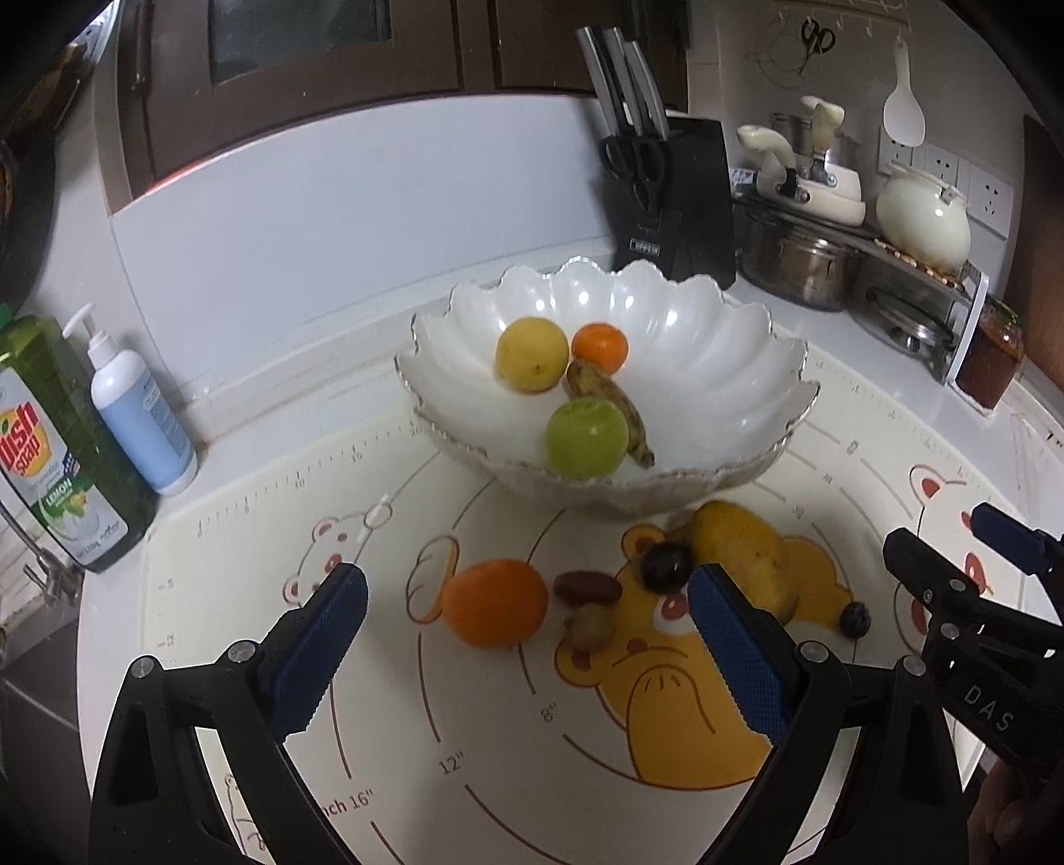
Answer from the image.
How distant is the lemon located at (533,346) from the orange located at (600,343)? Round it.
6cm
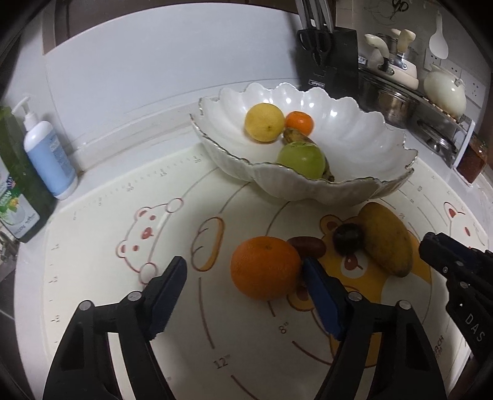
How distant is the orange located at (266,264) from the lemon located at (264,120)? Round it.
18cm
